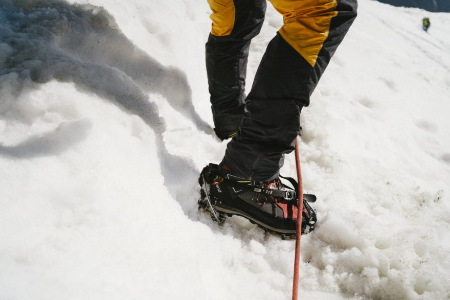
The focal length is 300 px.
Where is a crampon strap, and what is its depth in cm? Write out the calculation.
Pixel: (266, 190)
Edge pixels: (214, 179), (315, 198)
Size in pixels = sqrt((315 - 214)**2 + (198 - 179)**2) = 103 px
Real size ~ 24.8 cm
Distance = focal length * real size / size in pixels = 300 * 24.8 / 103 = 72.2 cm
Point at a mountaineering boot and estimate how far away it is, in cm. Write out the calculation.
Pixel: (254, 200)
Edge pixels: (199, 183), (315, 220)
Size in pixels = sqrt((315 - 199)**2 + (220 - 183)**2) = 122 px
Real size ~ 29.1 cm
Distance = focal length * real size / size in pixels = 300 * 29.1 / 122 = 71.6 cm
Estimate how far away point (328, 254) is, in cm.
68.8
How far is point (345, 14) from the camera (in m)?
0.568
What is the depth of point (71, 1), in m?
0.933
